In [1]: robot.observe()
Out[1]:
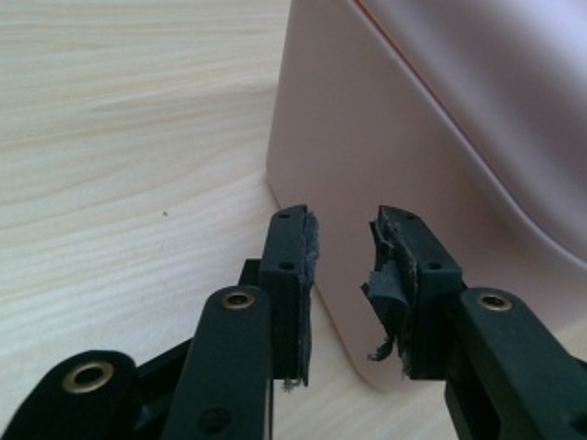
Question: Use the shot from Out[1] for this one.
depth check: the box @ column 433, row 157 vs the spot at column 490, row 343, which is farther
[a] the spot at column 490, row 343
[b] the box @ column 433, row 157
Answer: b

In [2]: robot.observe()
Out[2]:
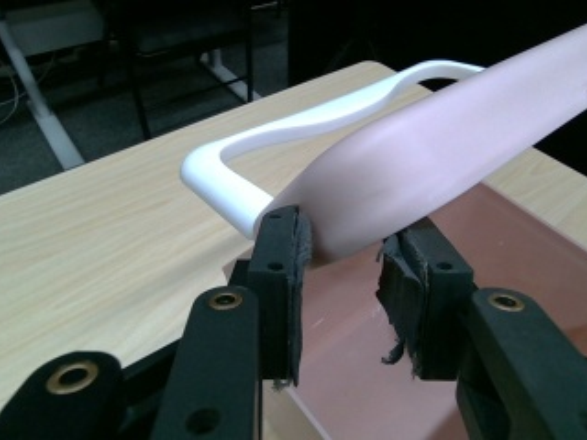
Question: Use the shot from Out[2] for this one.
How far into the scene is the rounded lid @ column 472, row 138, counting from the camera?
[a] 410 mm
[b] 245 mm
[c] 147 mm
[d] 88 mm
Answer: d

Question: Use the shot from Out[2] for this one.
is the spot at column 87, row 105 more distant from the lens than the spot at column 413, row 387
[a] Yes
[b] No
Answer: a

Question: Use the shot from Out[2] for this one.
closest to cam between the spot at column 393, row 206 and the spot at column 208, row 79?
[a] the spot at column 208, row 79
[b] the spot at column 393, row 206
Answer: b

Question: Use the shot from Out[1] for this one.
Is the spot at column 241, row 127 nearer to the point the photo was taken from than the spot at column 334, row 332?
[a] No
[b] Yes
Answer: a

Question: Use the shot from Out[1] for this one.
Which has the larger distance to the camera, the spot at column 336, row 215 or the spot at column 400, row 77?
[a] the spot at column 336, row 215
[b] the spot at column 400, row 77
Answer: a

